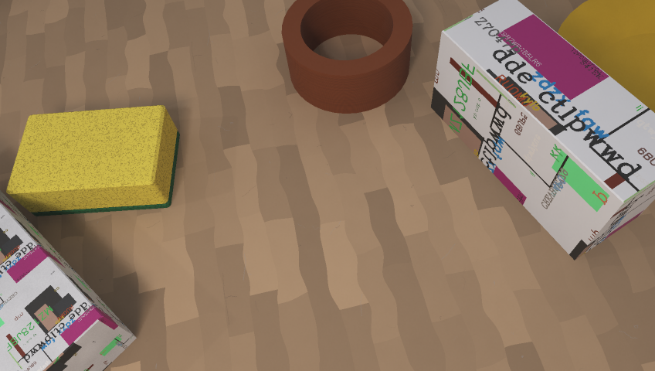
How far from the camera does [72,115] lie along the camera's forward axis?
0.428 m

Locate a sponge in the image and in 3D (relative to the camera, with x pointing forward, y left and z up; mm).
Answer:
[96,161], at (404, 172, 18)

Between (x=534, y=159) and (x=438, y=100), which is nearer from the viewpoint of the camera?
(x=534, y=159)

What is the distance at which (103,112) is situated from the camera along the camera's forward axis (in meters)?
0.427

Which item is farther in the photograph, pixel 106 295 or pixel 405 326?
pixel 106 295

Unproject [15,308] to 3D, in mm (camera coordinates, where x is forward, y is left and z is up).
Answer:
(336, 193, -76)

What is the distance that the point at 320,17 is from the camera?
1.556 ft

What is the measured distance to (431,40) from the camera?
491mm

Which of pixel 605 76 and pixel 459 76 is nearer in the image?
pixel 605 76

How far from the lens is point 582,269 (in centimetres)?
37.6

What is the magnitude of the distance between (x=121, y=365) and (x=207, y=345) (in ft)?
0.194

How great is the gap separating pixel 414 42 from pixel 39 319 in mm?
368

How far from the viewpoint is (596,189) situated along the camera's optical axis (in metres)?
0.319

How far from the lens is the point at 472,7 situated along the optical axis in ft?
1.666

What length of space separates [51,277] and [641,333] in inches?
15.01

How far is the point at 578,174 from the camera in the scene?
1.070 ft

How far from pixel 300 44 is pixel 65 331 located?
0.874 ft

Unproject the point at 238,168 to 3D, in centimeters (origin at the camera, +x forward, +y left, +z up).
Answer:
(43.9, 7.2, 1.3)

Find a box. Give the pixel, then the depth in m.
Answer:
(547,124), 0.333 m
